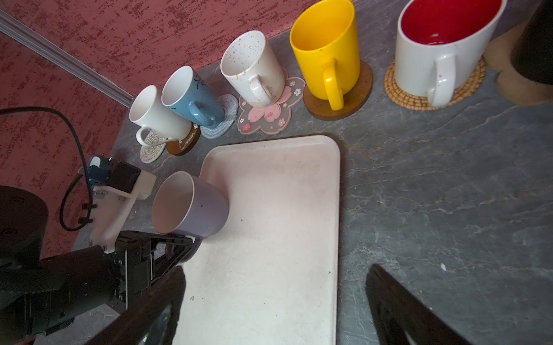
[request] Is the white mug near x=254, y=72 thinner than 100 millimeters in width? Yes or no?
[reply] Yes
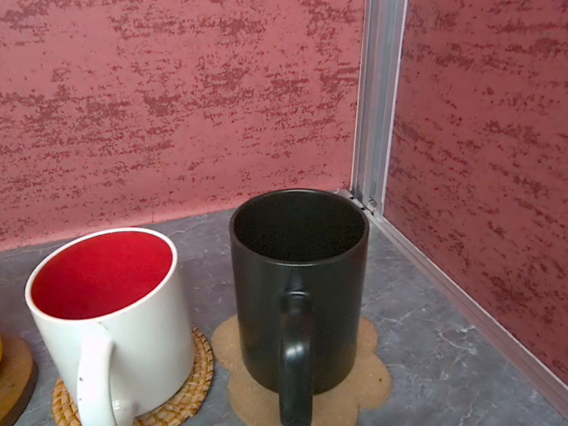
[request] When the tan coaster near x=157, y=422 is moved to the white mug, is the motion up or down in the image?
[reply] up
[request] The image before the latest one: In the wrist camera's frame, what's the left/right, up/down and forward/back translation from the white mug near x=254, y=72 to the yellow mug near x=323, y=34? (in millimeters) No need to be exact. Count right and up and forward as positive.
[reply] (+102, +40, -25)
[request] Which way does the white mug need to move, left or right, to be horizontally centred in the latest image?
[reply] right
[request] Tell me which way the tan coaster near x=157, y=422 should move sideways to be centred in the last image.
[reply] right
